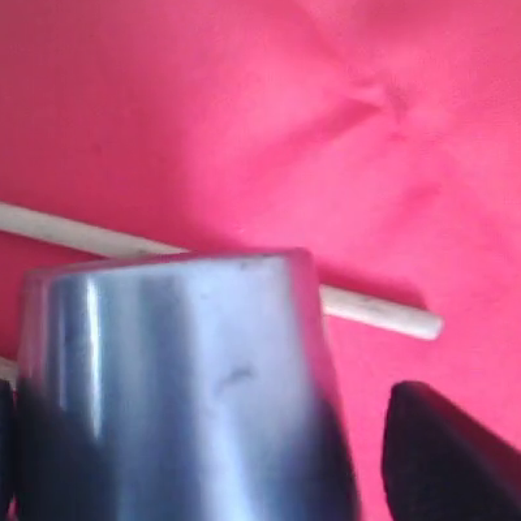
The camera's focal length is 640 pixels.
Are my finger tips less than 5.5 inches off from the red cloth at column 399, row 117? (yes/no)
Yes
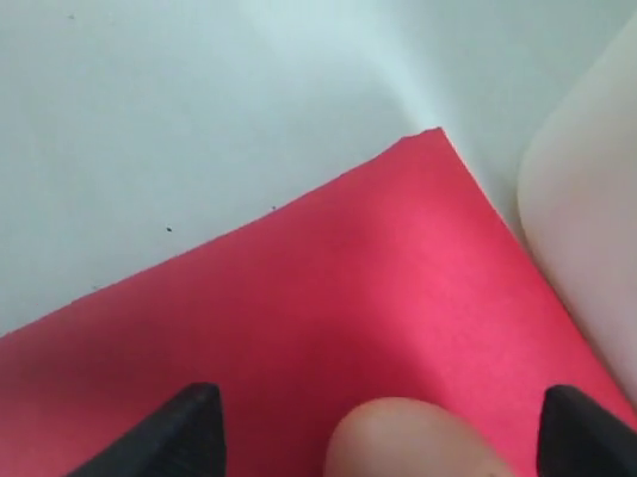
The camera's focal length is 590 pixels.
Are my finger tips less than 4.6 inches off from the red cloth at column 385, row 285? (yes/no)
Yes
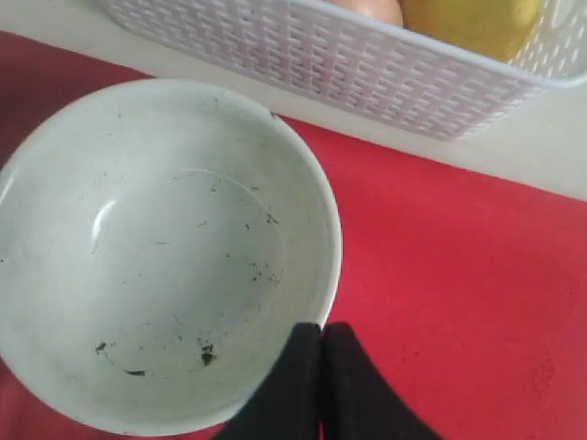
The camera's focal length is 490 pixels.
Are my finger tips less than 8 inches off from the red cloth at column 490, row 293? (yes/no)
Yes
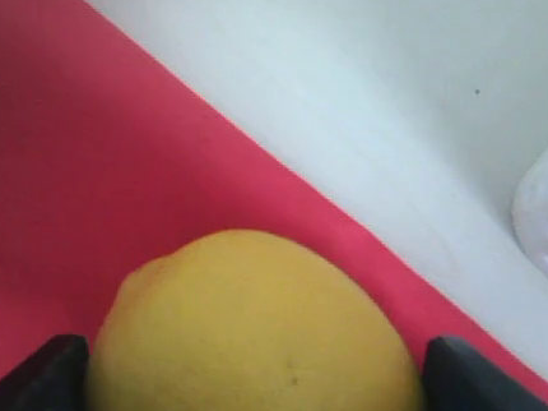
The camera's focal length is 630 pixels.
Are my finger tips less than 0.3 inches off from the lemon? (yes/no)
No
